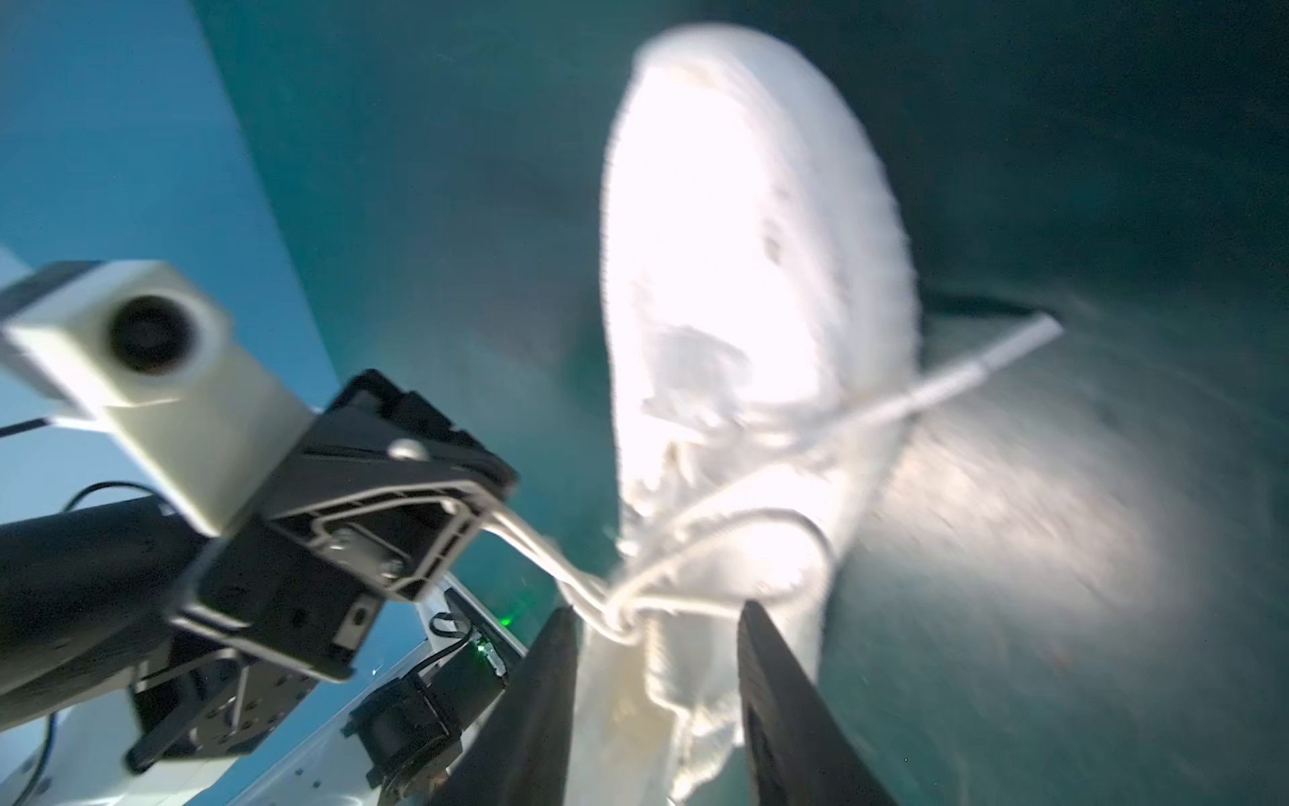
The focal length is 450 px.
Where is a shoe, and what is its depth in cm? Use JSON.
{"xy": [758, 266], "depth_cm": 11.0}
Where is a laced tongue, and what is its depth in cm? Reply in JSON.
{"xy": [611, 608], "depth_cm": 13.9}
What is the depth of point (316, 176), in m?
0.363
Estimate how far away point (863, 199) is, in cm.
9.9
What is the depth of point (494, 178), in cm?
21.4
